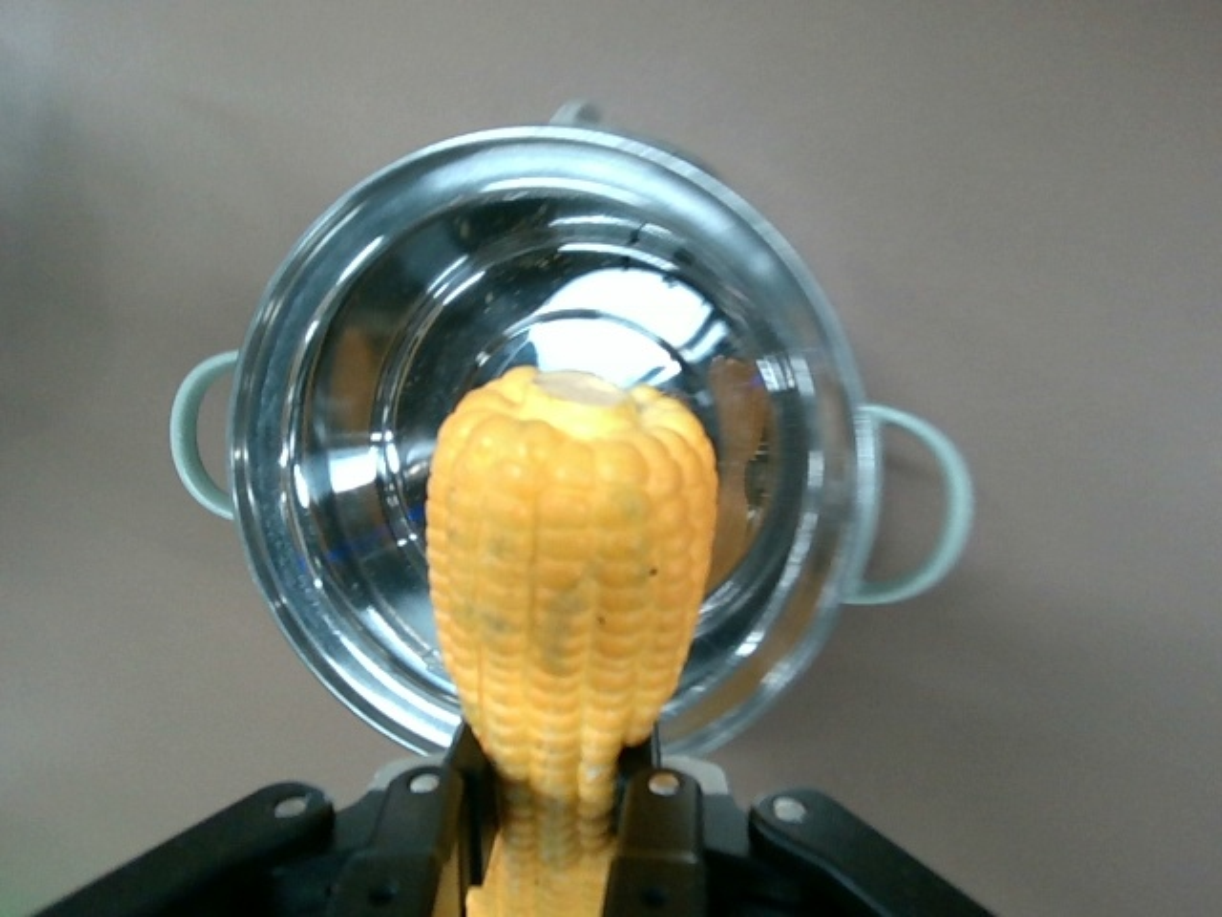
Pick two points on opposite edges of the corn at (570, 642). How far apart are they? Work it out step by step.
Real size ≈ 4.0 cm
Edges: (439, 639), (687, 646)
Size in pixels = √((687 - 439)² + (646 - 639)²) = 248 px
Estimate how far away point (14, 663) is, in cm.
47.0
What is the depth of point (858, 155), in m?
0.358
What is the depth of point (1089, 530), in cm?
35.9
